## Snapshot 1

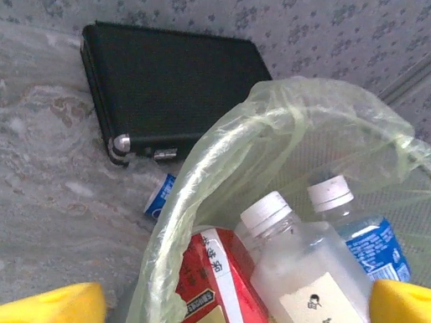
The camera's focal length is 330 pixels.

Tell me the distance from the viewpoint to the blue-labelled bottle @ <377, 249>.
Approx. 9 inches.

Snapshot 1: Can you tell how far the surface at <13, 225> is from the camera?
Approx. 14 inches.

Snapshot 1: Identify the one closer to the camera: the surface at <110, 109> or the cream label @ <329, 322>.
The cream label @ <329, 322>.

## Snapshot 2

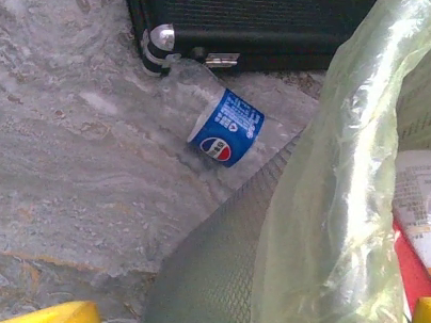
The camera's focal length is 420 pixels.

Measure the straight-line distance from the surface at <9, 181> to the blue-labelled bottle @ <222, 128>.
Approx. 6 inches.

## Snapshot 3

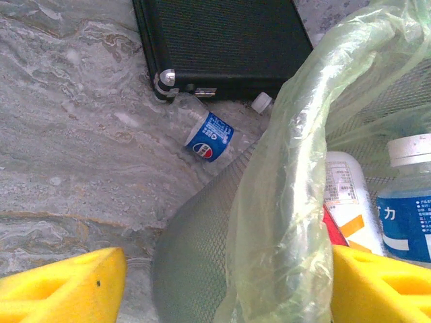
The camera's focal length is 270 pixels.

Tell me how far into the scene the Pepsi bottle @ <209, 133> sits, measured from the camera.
Approx. 13 inches.

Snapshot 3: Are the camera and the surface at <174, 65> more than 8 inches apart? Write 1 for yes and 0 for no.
1

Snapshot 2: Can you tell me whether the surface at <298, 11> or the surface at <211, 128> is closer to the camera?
The surface at <211, 128>.

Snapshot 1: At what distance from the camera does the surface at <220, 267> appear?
Approx. 8 inches.

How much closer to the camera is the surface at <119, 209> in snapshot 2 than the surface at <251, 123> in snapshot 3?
4 inches.

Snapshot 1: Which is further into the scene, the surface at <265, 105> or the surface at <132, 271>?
The surface at <132, 271>.

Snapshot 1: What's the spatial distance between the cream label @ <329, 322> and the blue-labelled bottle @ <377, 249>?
Approx. 3 inches.

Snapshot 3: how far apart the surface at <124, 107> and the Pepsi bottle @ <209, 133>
Approx. 5 inches.

